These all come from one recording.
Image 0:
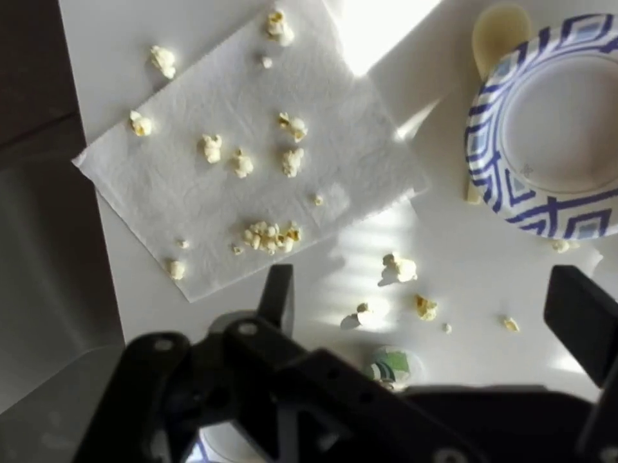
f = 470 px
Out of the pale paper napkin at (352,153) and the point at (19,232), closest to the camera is the pale paper napkin at (352,153).
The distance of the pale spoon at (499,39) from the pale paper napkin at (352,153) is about 14 cm.
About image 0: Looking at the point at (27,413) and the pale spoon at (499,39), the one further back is the point at (27,413).
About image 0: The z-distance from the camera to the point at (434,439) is 7 cm.
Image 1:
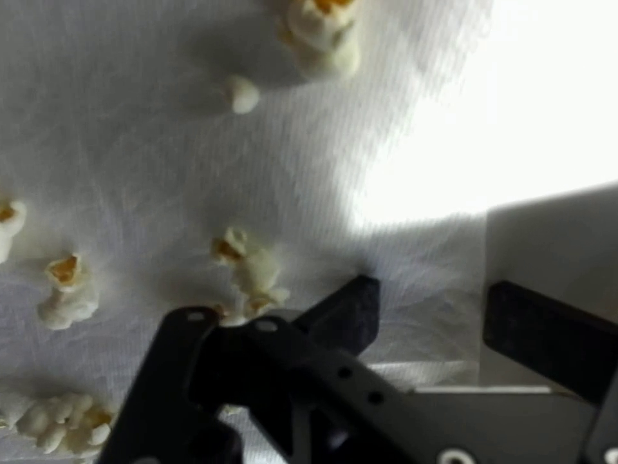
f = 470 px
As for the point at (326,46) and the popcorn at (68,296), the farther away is the popcorn at (68,296).
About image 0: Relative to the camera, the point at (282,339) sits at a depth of 11 cm.
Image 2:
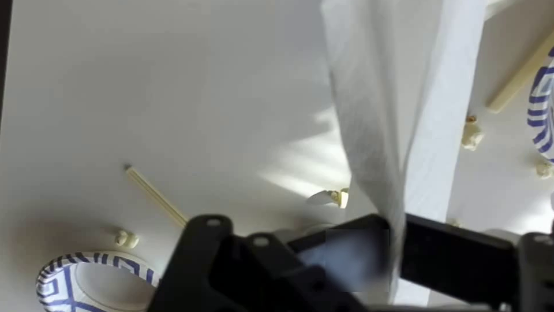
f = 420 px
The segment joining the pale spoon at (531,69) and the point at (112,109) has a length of 32 cm.
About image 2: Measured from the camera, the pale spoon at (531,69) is 30 cm away.
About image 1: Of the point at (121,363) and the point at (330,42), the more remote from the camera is the point at (121,363).
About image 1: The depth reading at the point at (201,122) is 13 cm.
